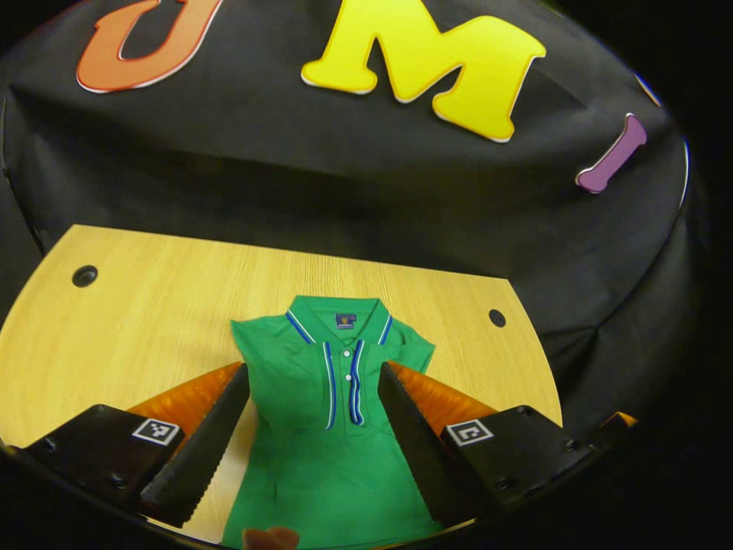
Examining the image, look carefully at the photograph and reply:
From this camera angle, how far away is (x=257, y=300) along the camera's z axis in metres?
0.344

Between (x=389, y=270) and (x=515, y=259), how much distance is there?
1.346 feet

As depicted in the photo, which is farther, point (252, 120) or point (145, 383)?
point (252, 120)

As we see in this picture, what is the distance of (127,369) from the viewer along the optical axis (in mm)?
180

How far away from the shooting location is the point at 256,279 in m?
0.373

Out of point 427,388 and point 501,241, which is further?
point 501,241

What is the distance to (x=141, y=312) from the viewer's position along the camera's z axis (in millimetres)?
244

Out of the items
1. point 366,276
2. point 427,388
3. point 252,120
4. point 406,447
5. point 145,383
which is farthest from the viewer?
point 366,276

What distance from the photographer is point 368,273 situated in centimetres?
46.2

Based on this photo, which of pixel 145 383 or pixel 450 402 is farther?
pixel 145 383

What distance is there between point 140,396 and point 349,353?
29.4 cm

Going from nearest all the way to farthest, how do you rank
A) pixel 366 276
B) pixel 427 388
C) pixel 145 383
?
pixel 427 388, pixel 145 383, pixel 366 276

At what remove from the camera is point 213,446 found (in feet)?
0.216

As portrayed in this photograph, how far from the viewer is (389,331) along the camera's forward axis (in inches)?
14.57

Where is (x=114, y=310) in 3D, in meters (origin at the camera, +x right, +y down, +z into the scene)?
(-0.387, 0.063, 0.225)

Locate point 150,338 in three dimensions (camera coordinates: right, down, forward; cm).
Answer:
(-29.1, 10.1, 22.6)

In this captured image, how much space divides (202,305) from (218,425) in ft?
0.933

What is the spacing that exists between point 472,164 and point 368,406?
19.53 inches

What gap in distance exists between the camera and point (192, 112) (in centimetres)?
21.2

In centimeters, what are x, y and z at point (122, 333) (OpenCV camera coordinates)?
(-34.7, 9.8, 21.0)

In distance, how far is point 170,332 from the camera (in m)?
0.248

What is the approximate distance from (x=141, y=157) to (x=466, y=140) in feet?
1.880

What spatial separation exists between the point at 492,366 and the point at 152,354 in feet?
1.897
